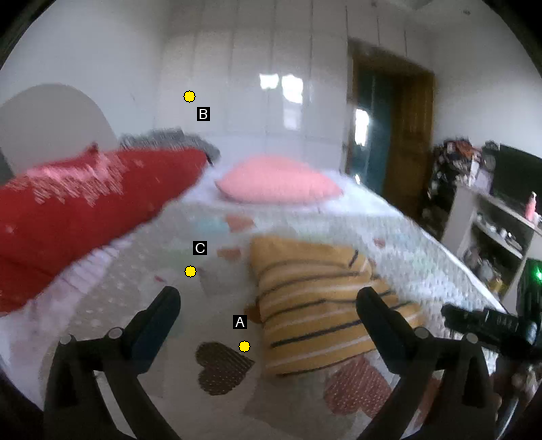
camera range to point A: 9 inches
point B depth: 70 inches
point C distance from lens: 15 inches
